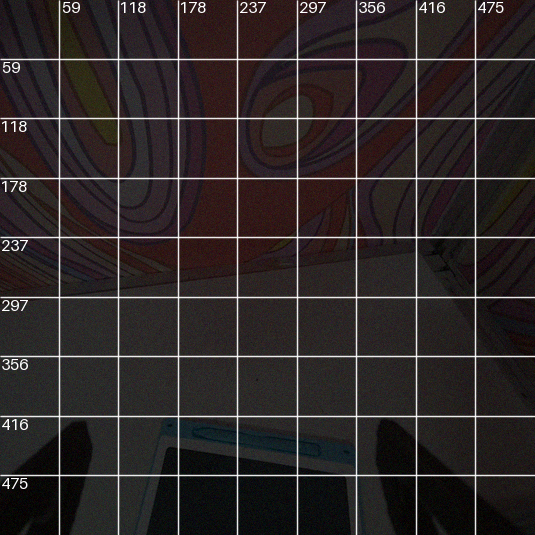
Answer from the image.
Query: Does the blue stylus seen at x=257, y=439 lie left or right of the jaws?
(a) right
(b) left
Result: (a) right
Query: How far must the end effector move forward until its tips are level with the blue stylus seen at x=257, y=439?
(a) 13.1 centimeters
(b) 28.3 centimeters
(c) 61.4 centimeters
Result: (a) 13.1 centimeters
